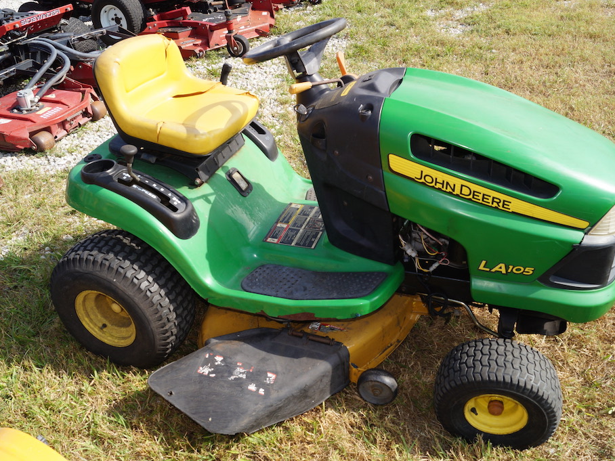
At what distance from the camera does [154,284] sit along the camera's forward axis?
261cm

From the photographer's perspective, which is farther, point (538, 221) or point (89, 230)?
point (89, 230)

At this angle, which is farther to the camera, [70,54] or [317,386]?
[70,54]

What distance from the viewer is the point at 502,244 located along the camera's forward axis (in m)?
2.17

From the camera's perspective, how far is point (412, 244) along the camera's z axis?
2.45 m

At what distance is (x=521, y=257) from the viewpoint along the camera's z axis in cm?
217

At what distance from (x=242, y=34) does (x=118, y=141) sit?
4262mm

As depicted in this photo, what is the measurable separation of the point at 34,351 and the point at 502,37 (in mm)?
6087

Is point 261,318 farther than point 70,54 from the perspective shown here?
No

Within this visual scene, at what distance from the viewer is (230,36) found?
20.5ft

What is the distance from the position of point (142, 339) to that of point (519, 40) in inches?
226

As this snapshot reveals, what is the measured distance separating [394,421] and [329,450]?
33cm

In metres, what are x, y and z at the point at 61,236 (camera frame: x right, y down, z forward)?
(-1.58, 0.04, 3.77)

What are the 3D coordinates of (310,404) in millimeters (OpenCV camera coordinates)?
(13, 743, 2498)

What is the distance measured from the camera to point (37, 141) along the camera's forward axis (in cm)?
461

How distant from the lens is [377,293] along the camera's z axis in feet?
7.94

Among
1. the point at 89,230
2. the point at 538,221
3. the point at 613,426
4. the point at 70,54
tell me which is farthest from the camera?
the point at 70,54

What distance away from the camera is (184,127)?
266 centimetres

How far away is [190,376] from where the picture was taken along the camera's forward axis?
97.1 inches

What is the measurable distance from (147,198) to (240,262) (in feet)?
1.76

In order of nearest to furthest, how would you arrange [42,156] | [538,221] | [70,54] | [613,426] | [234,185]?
[538,221] < [613,426] < [234,185] < [42,156] < [70,54]

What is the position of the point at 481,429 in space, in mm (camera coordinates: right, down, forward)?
(721, 827, 2428)

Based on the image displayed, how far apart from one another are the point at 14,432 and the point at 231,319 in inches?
42.9
